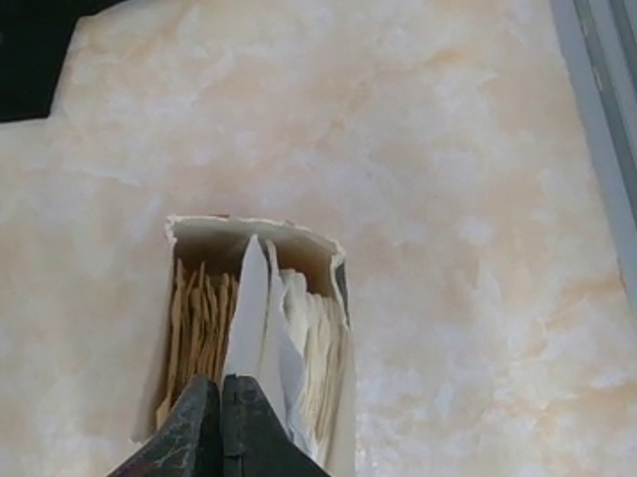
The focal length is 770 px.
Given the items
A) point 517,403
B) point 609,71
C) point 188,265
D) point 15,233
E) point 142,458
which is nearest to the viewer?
point 142,458

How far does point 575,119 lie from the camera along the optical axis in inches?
15.38

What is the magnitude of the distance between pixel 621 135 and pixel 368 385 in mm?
184

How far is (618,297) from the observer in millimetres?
378

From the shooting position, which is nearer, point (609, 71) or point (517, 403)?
point (517, 403)

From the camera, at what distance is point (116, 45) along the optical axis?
359mm

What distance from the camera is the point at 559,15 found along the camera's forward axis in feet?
1.313

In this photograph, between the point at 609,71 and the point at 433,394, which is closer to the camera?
the point at 433,394

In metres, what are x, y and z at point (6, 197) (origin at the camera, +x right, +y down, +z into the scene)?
(-0.143, -0.019, 0.341)

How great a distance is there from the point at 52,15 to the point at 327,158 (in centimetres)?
13.9

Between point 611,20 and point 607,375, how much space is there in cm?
18.2

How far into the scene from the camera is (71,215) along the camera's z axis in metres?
0.344

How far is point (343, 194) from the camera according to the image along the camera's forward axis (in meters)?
0.365

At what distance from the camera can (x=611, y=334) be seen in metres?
0.375

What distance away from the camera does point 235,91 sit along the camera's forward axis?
0.365m

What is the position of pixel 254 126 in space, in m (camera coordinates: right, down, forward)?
(-0.031, -0.052, 0.363)

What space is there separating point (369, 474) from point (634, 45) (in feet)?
0.913

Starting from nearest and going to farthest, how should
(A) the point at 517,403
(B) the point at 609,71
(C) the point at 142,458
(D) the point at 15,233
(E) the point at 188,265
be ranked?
1. (C) the point at 142,458
2. (E) the point at 188,265
3. (D) the point at 15,233
4. (A) the point at 517,403
5. (B) the point at 609,71

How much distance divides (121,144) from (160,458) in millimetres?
275

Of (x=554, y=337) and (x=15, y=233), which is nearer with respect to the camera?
(x=15, y=233)

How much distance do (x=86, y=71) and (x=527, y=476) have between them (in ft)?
0.913

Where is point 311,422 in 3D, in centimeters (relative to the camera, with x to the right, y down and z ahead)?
(-0.3, 5.7, 23.4)

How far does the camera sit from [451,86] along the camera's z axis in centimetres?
38.2
